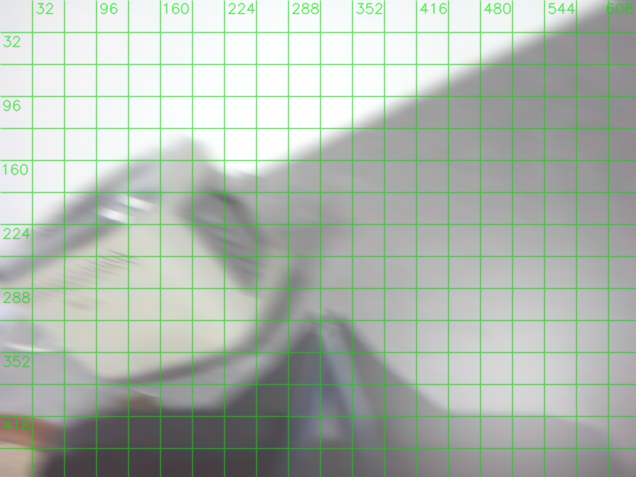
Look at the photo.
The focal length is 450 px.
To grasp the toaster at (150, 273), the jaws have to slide left.
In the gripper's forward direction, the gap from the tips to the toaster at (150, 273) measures 23.1 centimeters.
